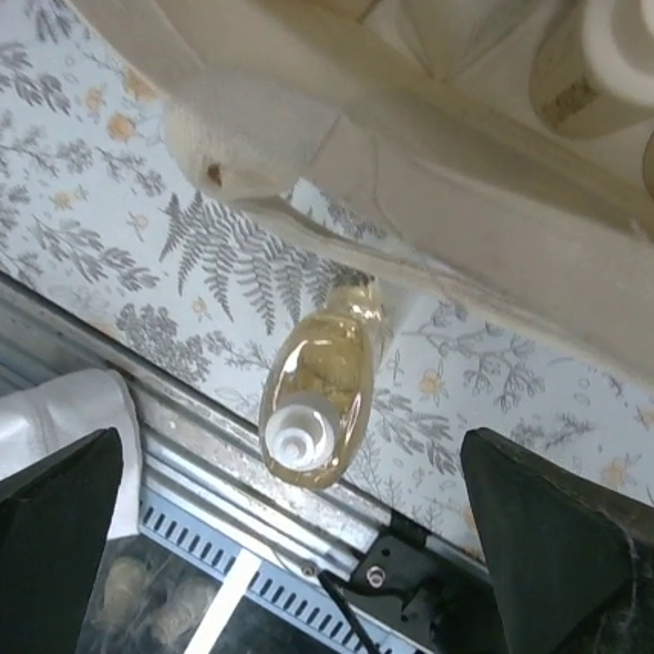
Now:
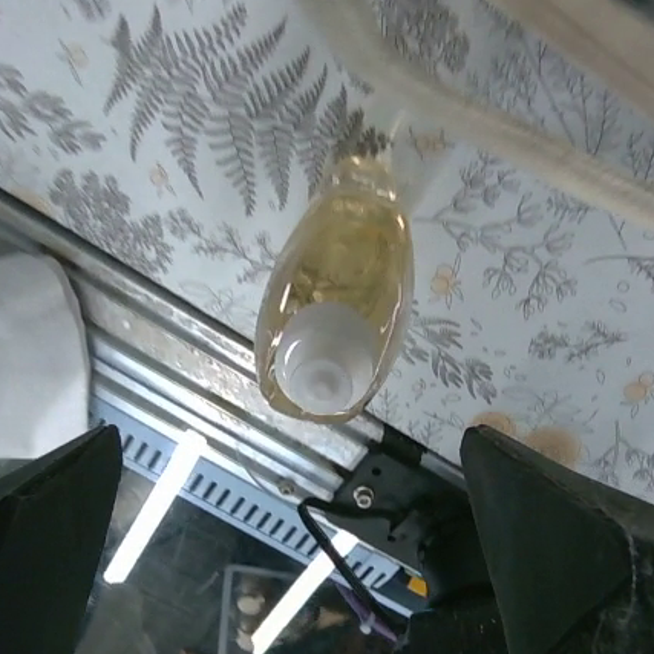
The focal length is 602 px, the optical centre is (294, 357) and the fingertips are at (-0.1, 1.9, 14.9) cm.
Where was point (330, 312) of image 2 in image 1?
[307, 395]
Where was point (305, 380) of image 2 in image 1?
[282, 444]
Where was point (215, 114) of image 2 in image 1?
[242, 258]
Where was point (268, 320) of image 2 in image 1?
[267, 406]
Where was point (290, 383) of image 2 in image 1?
[272, 447]
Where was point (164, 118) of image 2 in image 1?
[204, 263]
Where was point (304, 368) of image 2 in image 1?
[281, 435]
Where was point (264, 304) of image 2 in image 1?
[264, 394]
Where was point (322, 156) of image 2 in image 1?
[325, 287]
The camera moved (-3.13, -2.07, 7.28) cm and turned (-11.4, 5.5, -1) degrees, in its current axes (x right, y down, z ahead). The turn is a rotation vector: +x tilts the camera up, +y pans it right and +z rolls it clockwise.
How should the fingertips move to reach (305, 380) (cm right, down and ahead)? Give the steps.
In image 1: (282, 444)
Lens distortion: small
With the camera's turn undone = (282, 444) rotated by (11.4, -5.5, 1) degrees = (224, 323)
Shift in x = 224 − 305 = -81 px
Pixels from centre = 224 − 294 = -70 px
Depth = (focal length × move right − pixels from centre × move ahead) ÷ shift = (602 × (-3.13) − (-70) × 7.28) ÷ (-81) = (-1884.26 − (-509.6)) ÷ (-81) = -1374.66 ÷ (-81) = 17.0 cm
Right of the camera = (x − centre x) × depth ÷ focal length = (305 − 294) × 17.0 ÷ 602 = 0.3 cm
Down from the camera = (y − centre y) × depth ÷ focal length = (380 − 357) × 17.0 ÷ 602 = 0.6 cm
From the fingertips = (right, down, depth) − fingertips = (0.3, 0.6, 17.0) − (-0.1, 1.9, 14.9) = (0.4, -1.3, 2.1) cm
Would closing now pinch that exact spot? no
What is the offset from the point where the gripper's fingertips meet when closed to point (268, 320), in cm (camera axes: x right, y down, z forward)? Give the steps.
In image 1: (267, 406)
Lens distortion: small
With the camera's turn undone = (267, 406) rotated by (11.4, -5.5, 1) degrees = (208, 285)
Shift in x = 208 − 268 = -60 px
Pixels from centre = 208 − 294 = -86 px
Depth = (focal length × move right − pixels from centre × move ahead) ÷ shift = (602 × (-3.13) − (-86) × 7.28) ÷ (-60) = (-1884.26 − (-626.08)) ÷ (-60) = -1258.18 ÷ (-60) = 21.0 cm
Right of the camera = (x − centre x) × depth ÷ focal length = (268 − 294) × 21.0 ÷ 602 = -0.9 cm
Down from the camera = (y − centre y) × depth ÷ focal length = (320 − 357) × 21.0 ÷ 602 = -1.3 cm
From the fingertips = (right, down, depth) − fingertips = (-0.9, -1.3, 21.0) − (-0.1, 1.9, 14.9) = (-0.8, -3.2, 6.1) cm
Would closing now pinch that exact spot? no
